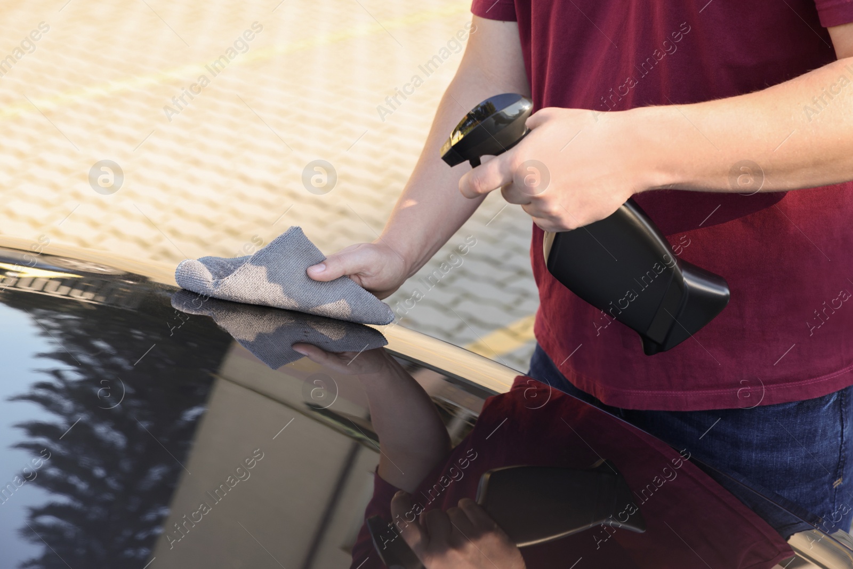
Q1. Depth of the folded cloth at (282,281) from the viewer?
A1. 96.0 cm

